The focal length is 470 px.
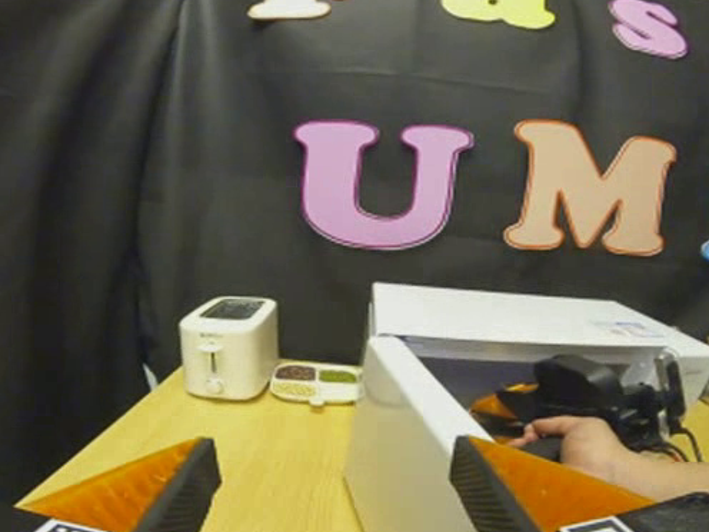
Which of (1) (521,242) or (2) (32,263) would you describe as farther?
(1) (521,242)

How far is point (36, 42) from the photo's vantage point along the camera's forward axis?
0.50m

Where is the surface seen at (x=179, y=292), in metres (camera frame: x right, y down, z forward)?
(-0.329, 0.056, 0.812)

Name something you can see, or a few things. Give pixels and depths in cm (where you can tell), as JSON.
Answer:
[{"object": "small white toaster", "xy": [227, 346], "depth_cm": 63.3}, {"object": "white microwave oven", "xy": [525, 325]}, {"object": "wooden tabletop", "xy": [260, 511], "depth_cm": 44.0}]

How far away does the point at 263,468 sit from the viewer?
529 millimetres

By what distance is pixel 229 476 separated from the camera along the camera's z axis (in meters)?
0.50

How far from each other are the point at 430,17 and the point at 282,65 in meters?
0.28

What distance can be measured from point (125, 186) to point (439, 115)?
57.9 cm

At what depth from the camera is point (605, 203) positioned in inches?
29.81

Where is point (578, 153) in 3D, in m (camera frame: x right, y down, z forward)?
(0.410, -0.233, 0.741)

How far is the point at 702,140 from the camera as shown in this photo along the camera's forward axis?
0.71 metres

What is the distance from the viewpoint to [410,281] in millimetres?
799

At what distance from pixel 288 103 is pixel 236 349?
473mm

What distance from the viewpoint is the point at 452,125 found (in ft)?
2.43

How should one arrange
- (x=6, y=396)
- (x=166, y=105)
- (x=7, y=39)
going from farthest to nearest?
(x=166, y=105) → (x=6, y=396) → (x=7, y=39)

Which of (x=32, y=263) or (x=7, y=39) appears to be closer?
(x=7, y=39)

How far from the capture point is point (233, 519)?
41.7 centimetres

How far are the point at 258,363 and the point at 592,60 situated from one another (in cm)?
86.6
